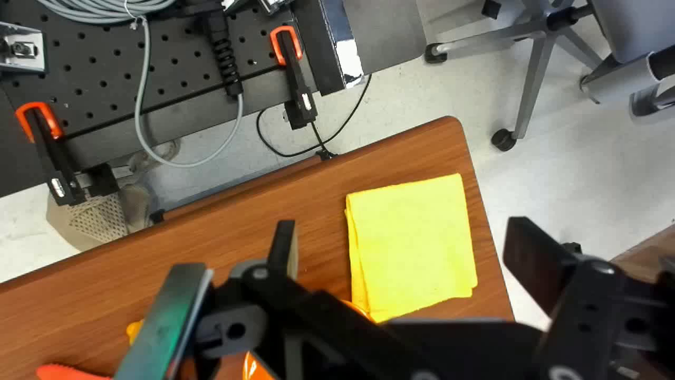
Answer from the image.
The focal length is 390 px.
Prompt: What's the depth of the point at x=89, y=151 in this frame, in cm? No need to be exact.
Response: 42 centimeters

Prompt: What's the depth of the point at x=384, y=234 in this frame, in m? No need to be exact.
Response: 0.45 meters

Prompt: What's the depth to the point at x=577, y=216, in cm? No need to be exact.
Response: 142 centimeters

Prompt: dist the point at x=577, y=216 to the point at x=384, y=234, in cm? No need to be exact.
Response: 127 centimeters

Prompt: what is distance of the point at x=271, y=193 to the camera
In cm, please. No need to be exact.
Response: 44 centimeters

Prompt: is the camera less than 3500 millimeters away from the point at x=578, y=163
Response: yes

